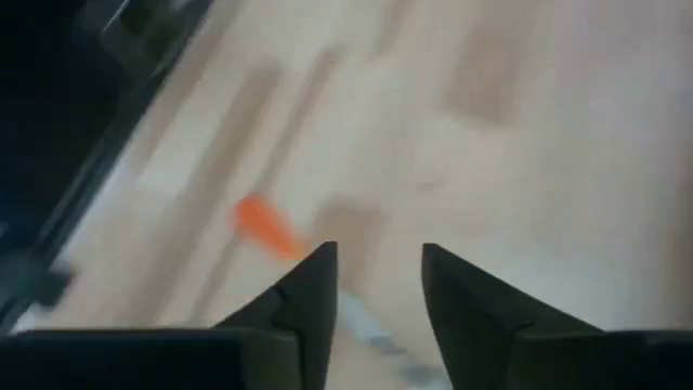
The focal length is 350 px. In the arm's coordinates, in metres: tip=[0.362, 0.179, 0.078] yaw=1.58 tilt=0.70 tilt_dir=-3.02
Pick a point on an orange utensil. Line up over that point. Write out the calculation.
Orange utensil: at (258, 222)
Spot straight below the gripper: (381, 284)
Offset right in the image ≈ -0.073 m
Offset up in the image ≈ 0.037 m
Image right, in the arm's axes = (cos(yaw), sin(yaw)) = (cos(1.58), sin(1.58)) = (-0.009, 1.000)
Image up, in the arm's axes = (-sin(yaw), cos(yaw)) = (-1.000, -0.009)
Move = offset right × image right + offset up × image up = -0.073 × (-0.009, 1.000) + 0.037 × (-1.000, -0.009) = (-0.036, -0.073) m
New position = tip + move = (0.362, 0.179) + (-0.036, -0.073) = (0.326, 0.106) m
Length of the move = √((-0.036)² + (-0.073)²) = 0.081 m
Lined up to begin with (within 0.02 m)? 0.081 ≥ 0.02, so no
